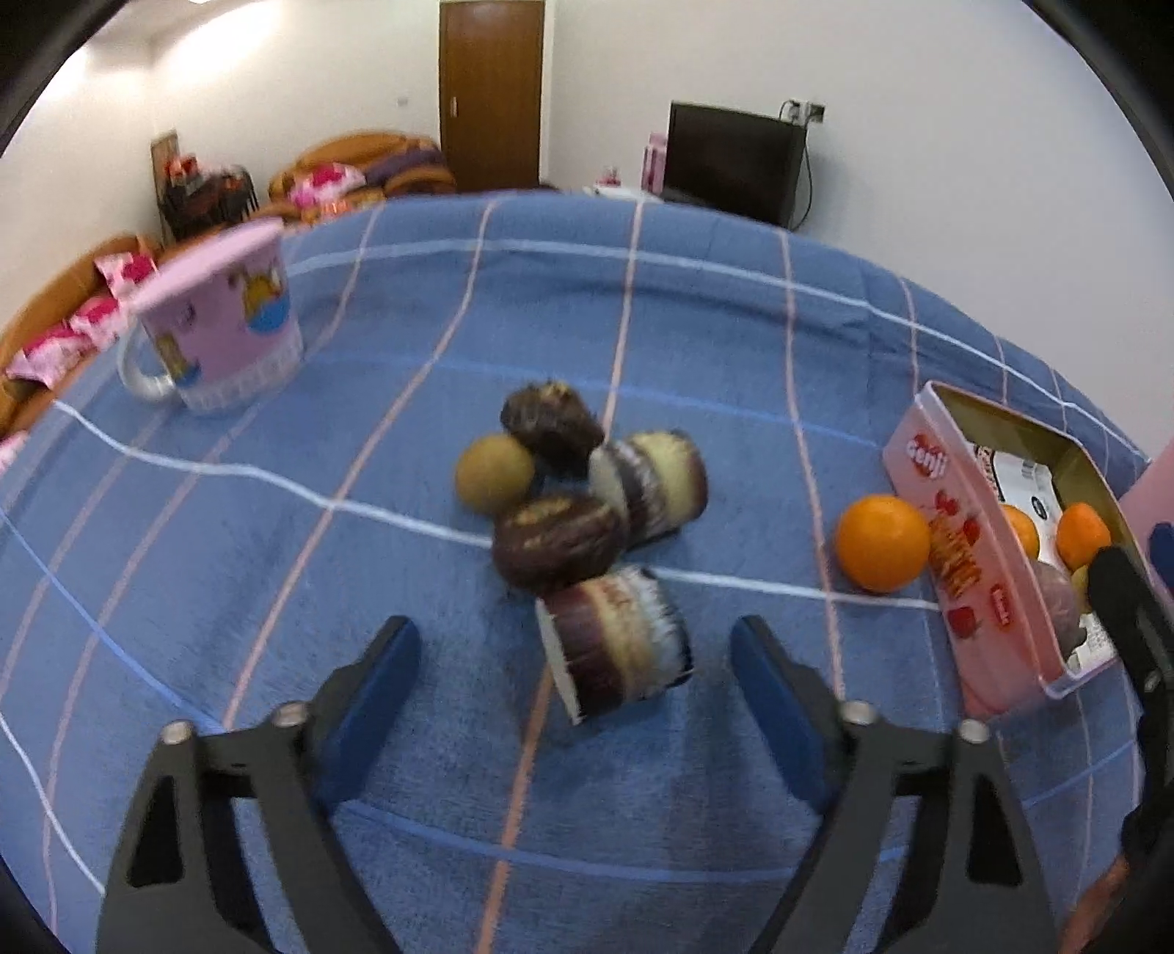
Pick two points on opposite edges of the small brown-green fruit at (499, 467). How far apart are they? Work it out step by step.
Actual span ≈ 2.8 cm
Edges: (463, 505), (521, 446)
Span in the image = sqrt((521 - 463)^2 + (505 - 446)^2) = 83 px
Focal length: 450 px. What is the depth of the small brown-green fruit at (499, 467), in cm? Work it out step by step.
Distance = focal length * actual span / span in the image = 450 * 2.8 / 83 = 15.2 cm
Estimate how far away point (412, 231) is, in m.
0.239
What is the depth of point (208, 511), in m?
0.142
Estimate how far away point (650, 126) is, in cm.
179.4
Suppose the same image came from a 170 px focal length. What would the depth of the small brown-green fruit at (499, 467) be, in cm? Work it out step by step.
Distance = focal length * actual span / span in the image = 170 * 2.8 / 83 = 5.7 cm
